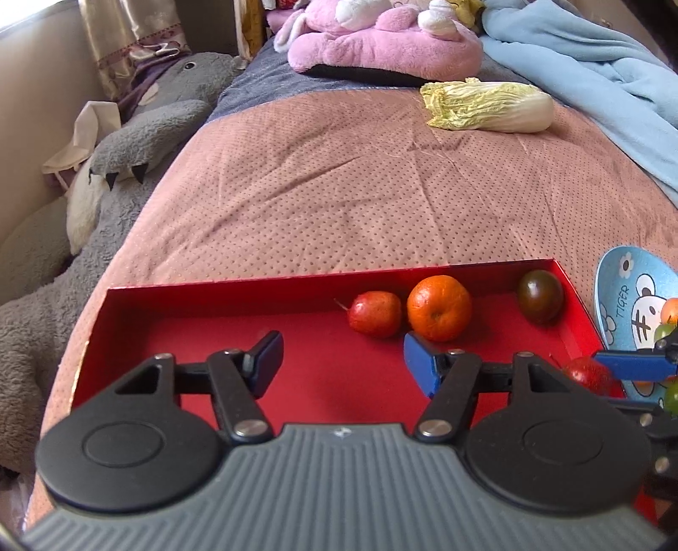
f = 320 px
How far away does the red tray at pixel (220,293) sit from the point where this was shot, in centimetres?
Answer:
19.0 cm.
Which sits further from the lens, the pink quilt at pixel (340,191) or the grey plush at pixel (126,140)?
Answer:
The grey plush.
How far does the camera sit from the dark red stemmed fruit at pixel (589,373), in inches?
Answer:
4.9 in.
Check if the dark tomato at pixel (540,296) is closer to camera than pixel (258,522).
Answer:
No.
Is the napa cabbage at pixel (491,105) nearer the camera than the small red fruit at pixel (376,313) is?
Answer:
No.
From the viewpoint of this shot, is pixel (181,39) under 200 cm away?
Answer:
Yes.
